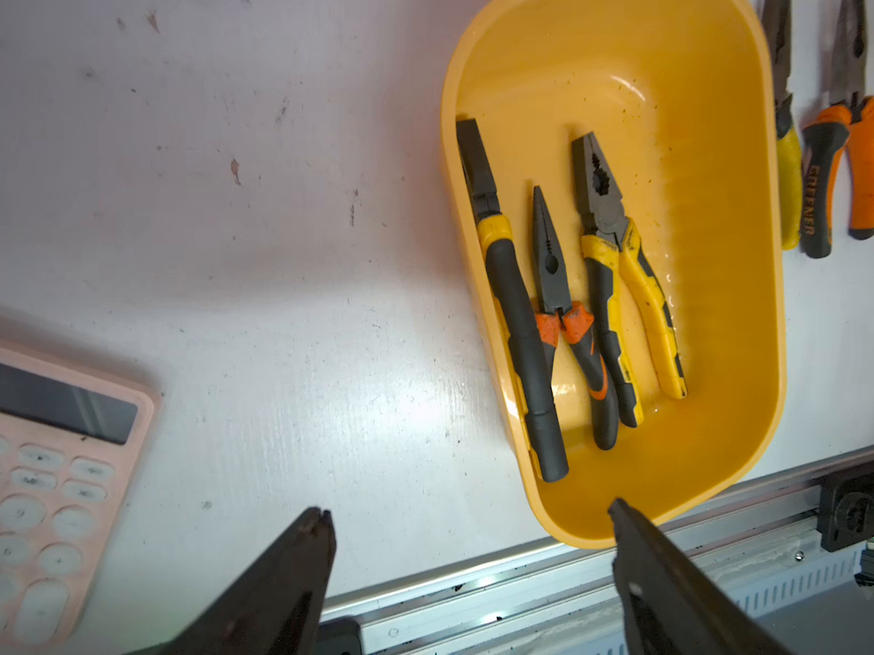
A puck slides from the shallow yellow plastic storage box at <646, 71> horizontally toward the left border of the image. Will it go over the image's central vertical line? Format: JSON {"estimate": "yes"}
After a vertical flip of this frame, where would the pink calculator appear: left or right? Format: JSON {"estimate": "left"}
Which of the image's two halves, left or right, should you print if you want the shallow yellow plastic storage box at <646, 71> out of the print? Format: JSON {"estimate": "left"}
